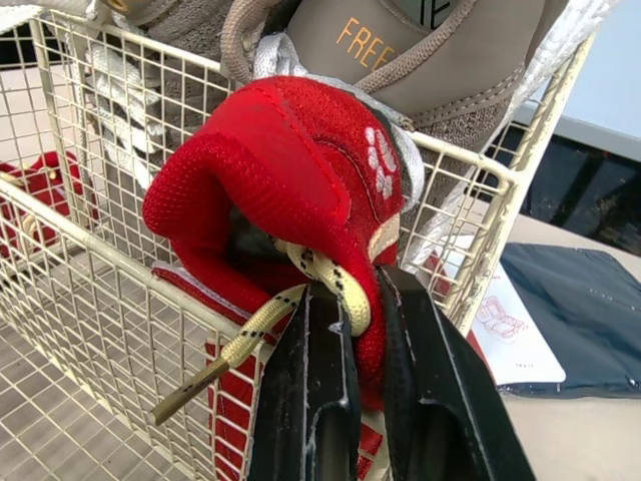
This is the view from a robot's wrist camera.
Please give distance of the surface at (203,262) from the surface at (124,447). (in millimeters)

About 164 millimeters.

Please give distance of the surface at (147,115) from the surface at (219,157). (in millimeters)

About 134 millimeters.

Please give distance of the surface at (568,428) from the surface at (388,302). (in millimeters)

About 260 millimeters.

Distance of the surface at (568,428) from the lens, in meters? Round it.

About 0.26 meters.

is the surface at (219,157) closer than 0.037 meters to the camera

No.

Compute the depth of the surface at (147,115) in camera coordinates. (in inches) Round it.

About 7 inches.

